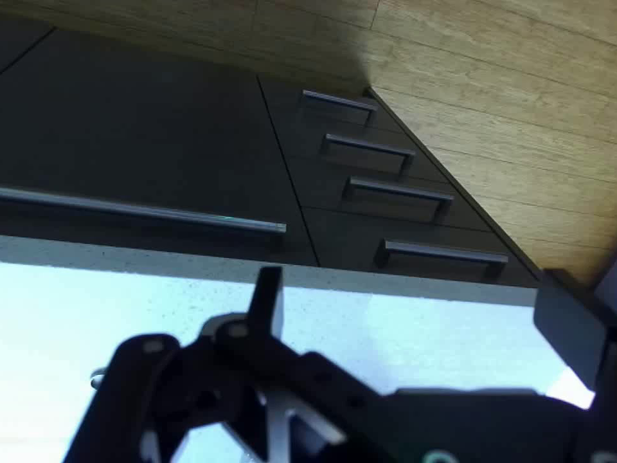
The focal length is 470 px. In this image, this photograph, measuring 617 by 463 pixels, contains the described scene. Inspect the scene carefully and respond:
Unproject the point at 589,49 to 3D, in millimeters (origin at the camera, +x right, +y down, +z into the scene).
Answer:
(771, -501, 1281)

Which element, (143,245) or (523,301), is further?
(523,301)

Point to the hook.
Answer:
[98,378]

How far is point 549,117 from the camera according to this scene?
1.383 metres

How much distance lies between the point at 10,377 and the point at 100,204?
0.589 ft

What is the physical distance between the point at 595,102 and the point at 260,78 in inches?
39.55

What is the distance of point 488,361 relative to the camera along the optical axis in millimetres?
556

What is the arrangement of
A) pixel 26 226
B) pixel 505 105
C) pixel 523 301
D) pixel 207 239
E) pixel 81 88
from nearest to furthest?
pixel 26 226 < pixel 207 239 < pixel 523 301 < pixel 81 88 < pixel 505 105

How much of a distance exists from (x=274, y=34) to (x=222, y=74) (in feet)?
0.719

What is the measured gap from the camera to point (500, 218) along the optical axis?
61.94 inches

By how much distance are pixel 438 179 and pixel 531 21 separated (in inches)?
27.66

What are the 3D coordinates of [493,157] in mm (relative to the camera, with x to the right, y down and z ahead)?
(568, -228, 1433)

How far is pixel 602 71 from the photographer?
1325 mm

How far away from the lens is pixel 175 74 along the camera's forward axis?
36.53 inches

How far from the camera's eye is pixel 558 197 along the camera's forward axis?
1559mm

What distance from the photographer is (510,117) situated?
1.364 metres

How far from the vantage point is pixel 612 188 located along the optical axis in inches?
61.87
